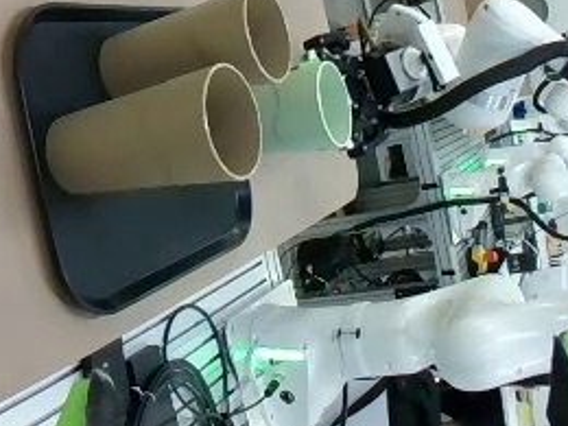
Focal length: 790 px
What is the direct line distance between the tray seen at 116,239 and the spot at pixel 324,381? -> I'd say 57.0 cm.
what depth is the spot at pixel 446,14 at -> Around 237.8 cm.
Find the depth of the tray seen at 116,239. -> Approximately 68.4 cm.
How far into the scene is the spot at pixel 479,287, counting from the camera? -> Its depth is about 104.5 cm.
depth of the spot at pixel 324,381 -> Its depth is about 116.3 cm.
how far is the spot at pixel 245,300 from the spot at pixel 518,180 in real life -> Around 167.3 cm.
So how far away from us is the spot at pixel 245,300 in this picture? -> Maybe 119.6 cm.
